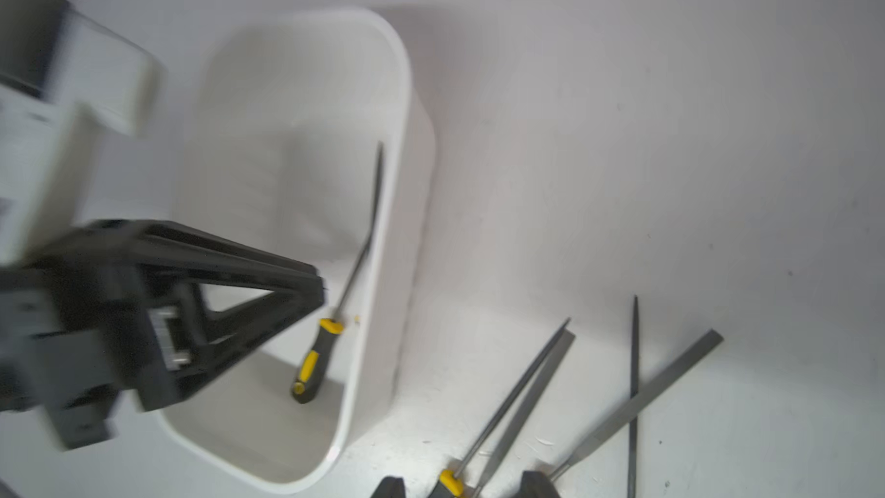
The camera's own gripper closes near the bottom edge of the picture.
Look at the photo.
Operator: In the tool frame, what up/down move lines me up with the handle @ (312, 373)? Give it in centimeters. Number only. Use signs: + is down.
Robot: 6.1
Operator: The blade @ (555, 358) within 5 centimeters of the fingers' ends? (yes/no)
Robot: no
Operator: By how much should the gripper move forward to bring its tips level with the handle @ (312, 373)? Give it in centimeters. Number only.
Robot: 12.2
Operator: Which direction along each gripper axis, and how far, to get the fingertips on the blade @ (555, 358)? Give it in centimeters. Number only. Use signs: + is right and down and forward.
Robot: (6.7, 2.9, 9.6)
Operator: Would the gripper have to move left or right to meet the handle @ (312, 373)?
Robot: left
